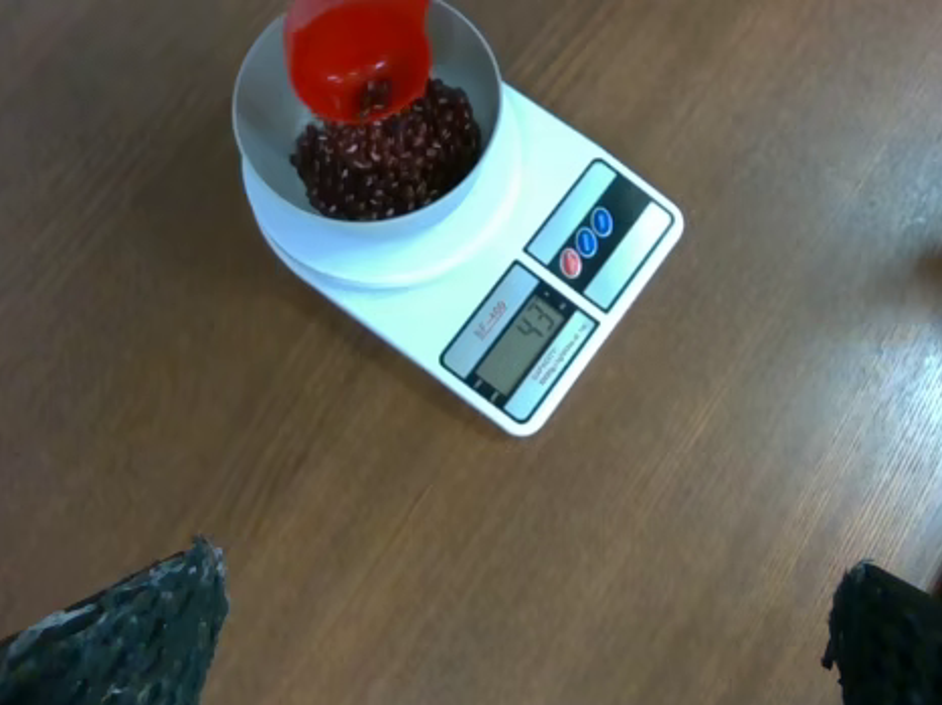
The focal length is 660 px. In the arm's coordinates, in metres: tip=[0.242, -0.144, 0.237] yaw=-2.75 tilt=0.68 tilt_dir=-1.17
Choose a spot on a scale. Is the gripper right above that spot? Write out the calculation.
Scale: at (494, 291)
Where the gripper would land: (540, 535)
Gap right in the image ~ -0.025 m
Gap up in the image ~ 0.124 m
Image right, in the arm's axes = (cos(yaw), sin(yaw)) = (cos(-2.75), sin(-2.75)) = (-0.924, -0.382)
Image up, in the arm's axes = (-sin(yaw), cos(yaw)) = (0.382, -0.924)
Move = gap right * image right + gap up * image up = -0.025 * (-0.924, -0.382) + 0.124 * (0.382, -0.924) = (0.070, -0.105) m
Target = tip + move = (0.242, -0.144) + (0.070, -0.105) = (0.312, -0.249) m
Distance to move = sqrt(0.070**2 + (-0.105)**2) = 0.126 m
Lined up (within 0.02 m)? 0.126 >= 0.02, so no
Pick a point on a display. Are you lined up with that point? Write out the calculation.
Display: at (522, 344)
Where the gripper would land: (540, 535)
Gap right in the image ~ -0.010 m
Gap up in the image ~ 0.096 m
Image right, in the arm's axes = (cos(yaw), sin(yaw)) = (cos(-2.75), sin(-2.75)) = (-0.924, -0.382)
Image up, in the arm's axes = (-sin(yaw), cos(yaw)) = (0.382, -0.924)
Move = gap right * image right + gap up * image up = -0.010 * (-0.924, -0.382) + 0.096 * (0.382, -0.924) = (0.046, -0.085) m
Target = tip + move = (0.242, -0.144) + (0.046, -0.085) = (0.288, -0.229) m
Distance to move = sqrt(0.046**2 + (-0.085)**2) = 0.097 m
Lined up (within 0.02 m)? 0.097 >= 0.02, so no
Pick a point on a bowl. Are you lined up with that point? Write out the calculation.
Bowl: at (269, 114)
Where the gripper would land: (540, 535)
Gap right in the image ~ -0.131 m
Gap up in the image ~ 0.197 m
Image right, in the arm's axes = (cos(yaw), sin(yaw)) = (cos(-2.75), sin(-2.75)) = (-0.924, -0.382)
Image up, in the arm's axes = (-sin(yaw), cos(yaw)) = (0.382, -0.924)
Move = gap right * image right + gap up * image up = -0.131 * (-0.924, -0.382) + 0.197 * (0.382, -0.924) = (0.196, -0.132) m
Target = tip + move = (0.242, -0.144) + (0.196, -0.132) = (0.438, -0.276) m
Distance to move = sqrt(0.196**2 + (-0.132)**2) = 0.236 m
Lined up (within 0.02 m)? 0.236 >= 0.02, so no
